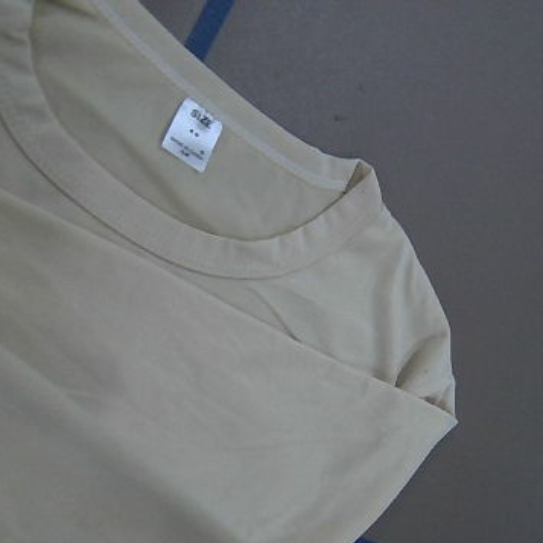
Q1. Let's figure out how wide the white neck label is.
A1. 2.1 centimeters

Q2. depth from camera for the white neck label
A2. 30.3 centimeters

